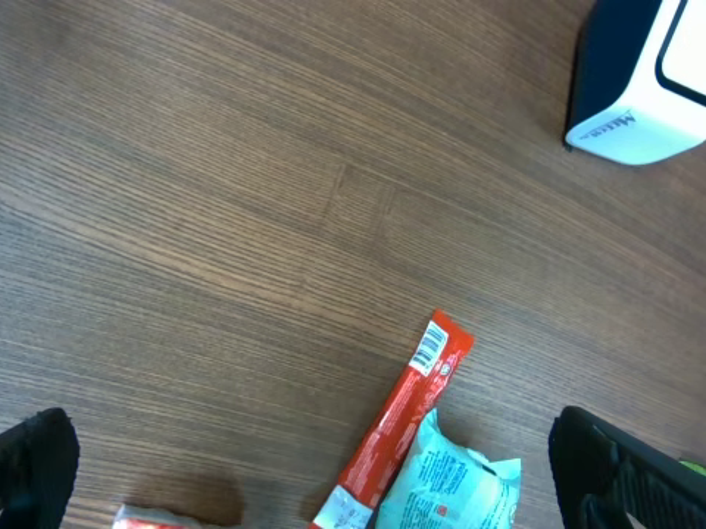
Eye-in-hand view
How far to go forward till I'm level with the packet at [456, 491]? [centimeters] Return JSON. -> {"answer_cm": 11.6}
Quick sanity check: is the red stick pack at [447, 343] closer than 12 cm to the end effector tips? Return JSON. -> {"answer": false}
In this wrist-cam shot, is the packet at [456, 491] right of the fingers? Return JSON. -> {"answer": true}
